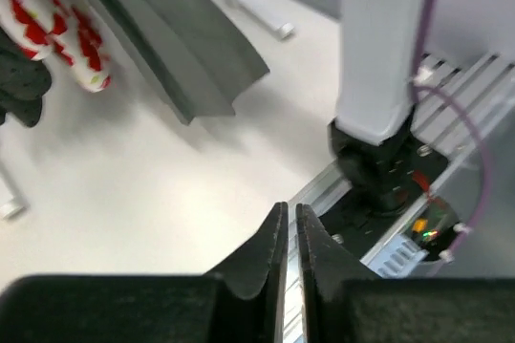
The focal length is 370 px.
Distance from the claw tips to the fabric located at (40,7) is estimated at 16 inches.
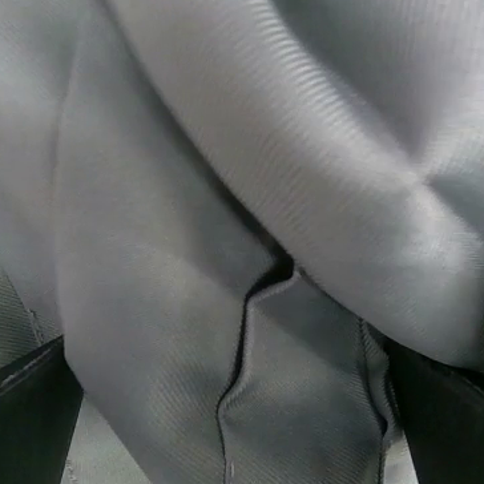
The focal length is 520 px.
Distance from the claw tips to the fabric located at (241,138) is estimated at 3 inches.
